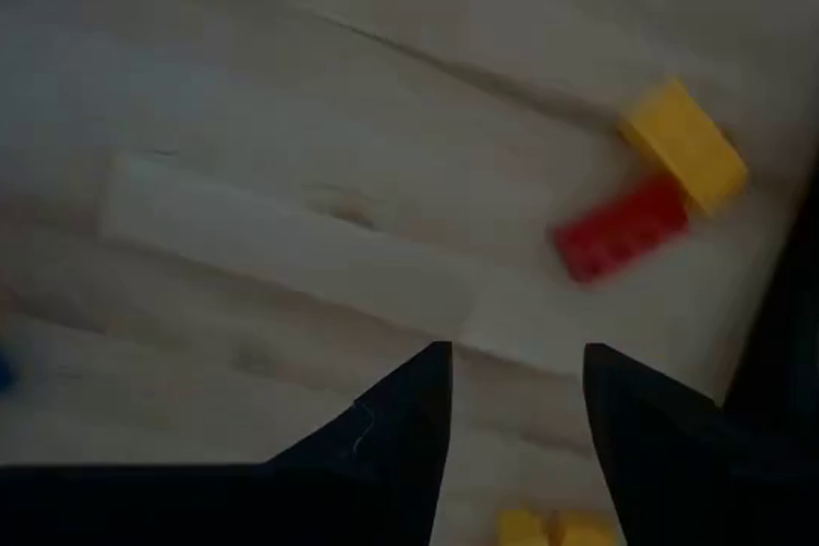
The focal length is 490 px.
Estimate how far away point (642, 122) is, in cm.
24.4
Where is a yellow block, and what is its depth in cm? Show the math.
Pixel: (668, 128)
Edges: (643, 98), (729, 197)
Size in pixels = sqrt((729 - 643)^2 + (197 - 98)^2) = 131 px
Actual size: about 6.7 cm
Depth = focal length * actual size / size in pixels = 490 * 6.7 / 131 = 25.1 cm
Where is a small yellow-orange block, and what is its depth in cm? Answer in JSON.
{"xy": [586, 525], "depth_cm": 28.4}
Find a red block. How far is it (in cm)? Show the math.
Pixel: (637, 222)
Edges: (565, 261), (679, 199)
Size in pixels = sqrt((679 - 565)^2 + (261 - 199)^2) = 130 px
Actual size: about 6.7 cm
Depth = focal length * actual size / size in pixels = 490 * 6.7 / 130 = 25.3 cm
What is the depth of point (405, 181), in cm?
25.3
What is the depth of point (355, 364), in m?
0.27
